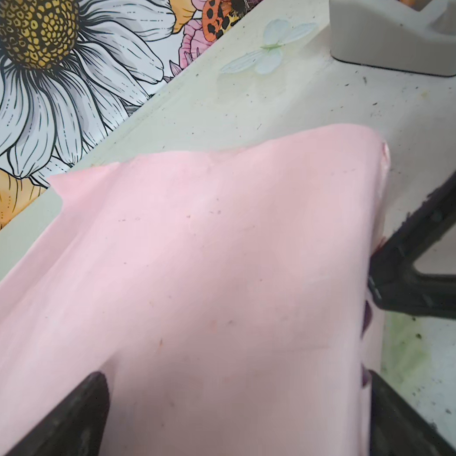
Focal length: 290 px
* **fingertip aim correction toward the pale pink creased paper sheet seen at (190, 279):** 1 inch left, then 1 inch up
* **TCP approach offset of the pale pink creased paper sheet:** 1 inch
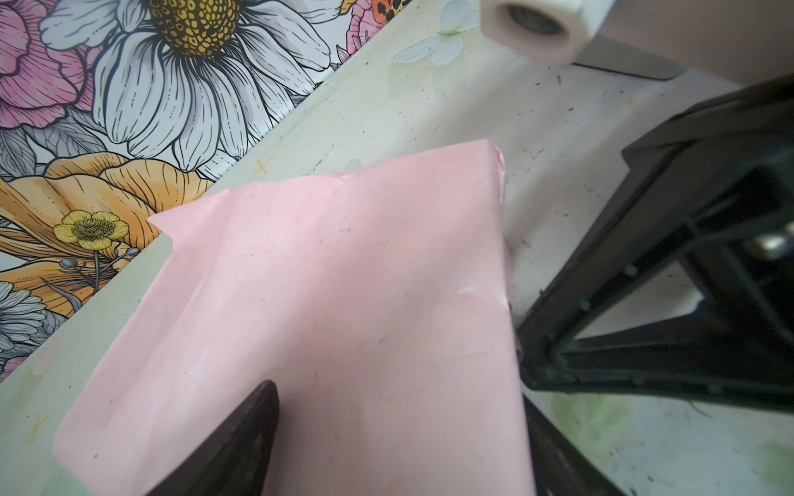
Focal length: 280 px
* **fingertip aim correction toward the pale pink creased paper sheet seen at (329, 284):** 1 inch left, then 1 inch up
